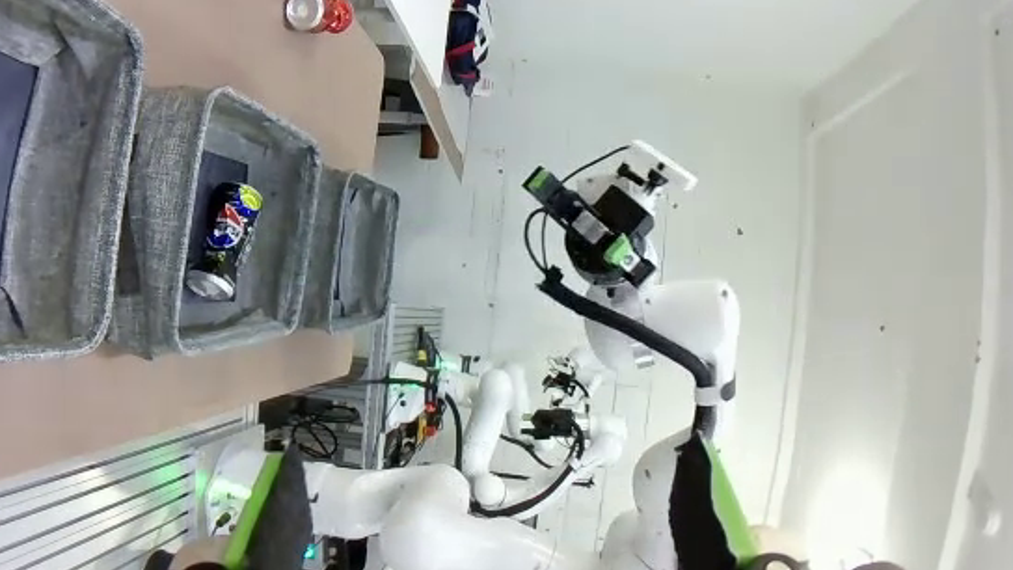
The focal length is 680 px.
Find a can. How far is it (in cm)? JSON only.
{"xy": [235, 205], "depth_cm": 65.1}
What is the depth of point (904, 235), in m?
2.245
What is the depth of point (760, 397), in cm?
337.4
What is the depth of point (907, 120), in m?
2.196
